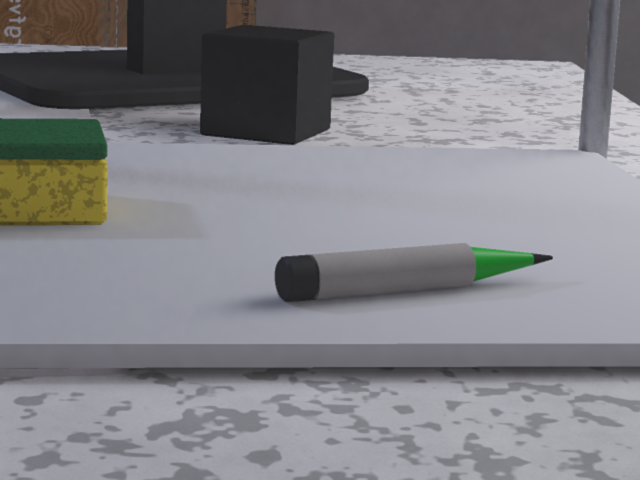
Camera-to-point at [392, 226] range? roughly 60.5 centimetres
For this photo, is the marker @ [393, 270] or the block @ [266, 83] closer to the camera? the marker
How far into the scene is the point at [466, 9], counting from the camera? roughly 439.1 centimetres
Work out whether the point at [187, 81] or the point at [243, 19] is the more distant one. the point at [243, 19]
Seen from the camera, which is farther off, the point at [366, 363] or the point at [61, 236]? the point at [61, 236]
